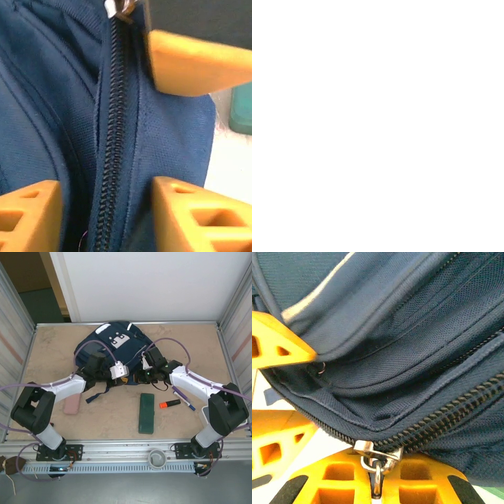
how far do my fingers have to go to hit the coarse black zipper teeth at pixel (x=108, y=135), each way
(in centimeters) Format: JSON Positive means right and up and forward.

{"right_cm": 0.1, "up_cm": 2.4, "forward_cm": -0.1}

